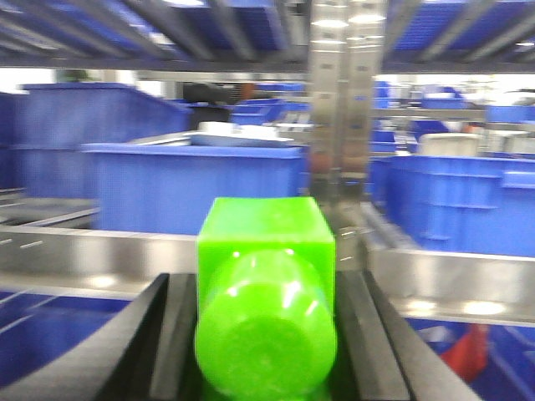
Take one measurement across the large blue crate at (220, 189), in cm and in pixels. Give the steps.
True size ≈ 35.3 cm
Opposite edges: (98, 188), (300, 191)
Size in the image = √((300 - 98)² + (191 - 188)²) = 202 px
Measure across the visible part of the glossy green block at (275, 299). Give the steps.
True size ≈ 3.1 cm
Opposite edges: (198, 299), (333, 299)
Size in the image = 333 - 198 = 135 px
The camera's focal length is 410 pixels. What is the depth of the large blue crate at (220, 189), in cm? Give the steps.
Distance from the camera = focal length × true size / size in the image = 410 × 35.3 / 202 = 71.6 cm
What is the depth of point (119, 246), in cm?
68.0
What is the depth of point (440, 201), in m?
0.660
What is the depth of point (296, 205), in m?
0.121
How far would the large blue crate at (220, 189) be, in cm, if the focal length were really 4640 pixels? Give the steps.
Distance from the camera = focal length × true size / size in the image = 4640 × 35.3 / 202 = 810.9 cm
